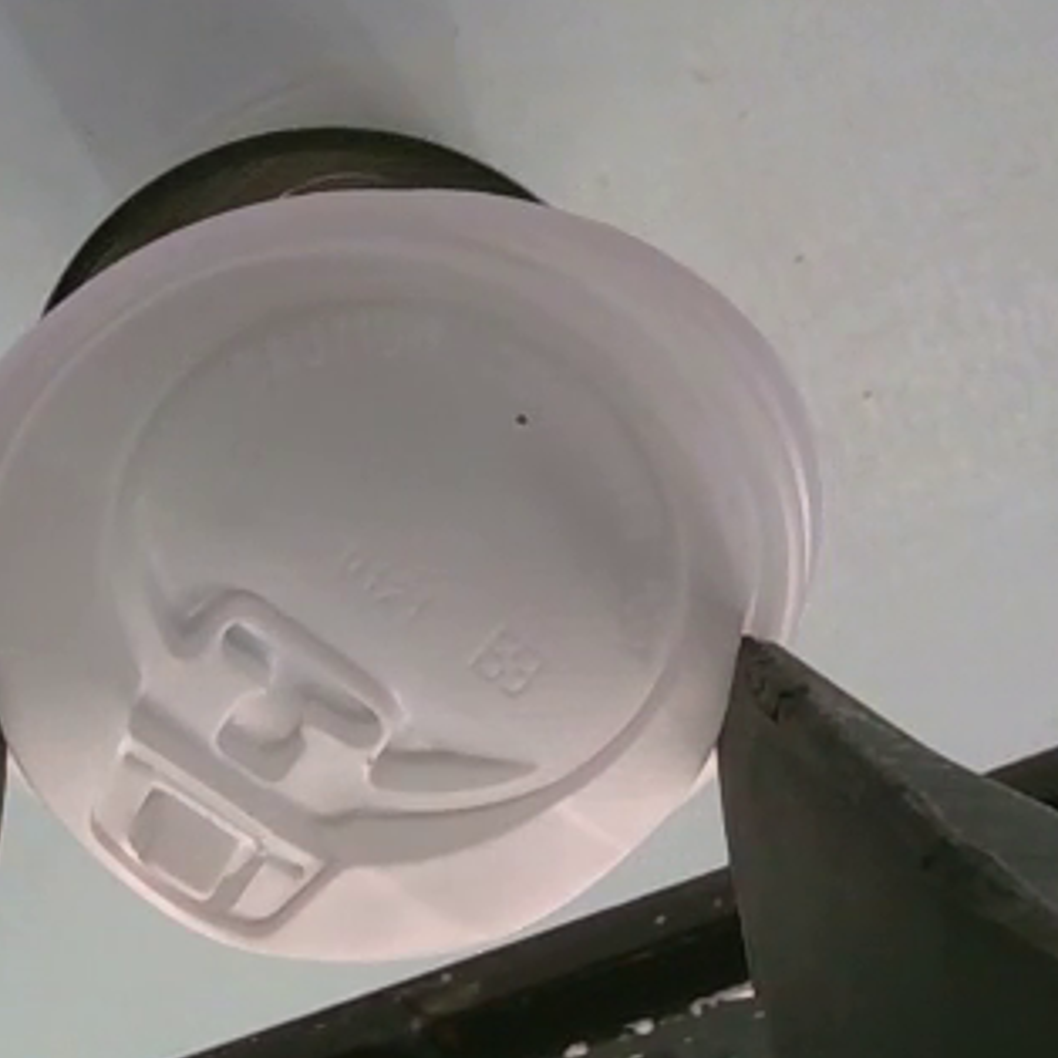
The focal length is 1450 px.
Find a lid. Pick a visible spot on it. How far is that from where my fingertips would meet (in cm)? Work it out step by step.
Where the fingertips would meet: pixel (366, 675), depth ≈ 14.9 cm
Lid: pixel (368, 537), depth ≈ 14.3 cm
Ahead = object depth − fingertip depth = 14.3 − 14.9 = -0.6 cm
Right of the fingertips ≈ 0.0 cm
Down from the fingertips ≈ -1.4 cm
Straight-line distance = √(ahead² + right² + down²) = √((-0.6)² + 0.0² + (-1.4)²) = 1.5 cm
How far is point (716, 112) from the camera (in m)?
0.279
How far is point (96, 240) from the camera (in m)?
0.287
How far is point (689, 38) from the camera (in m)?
0.274
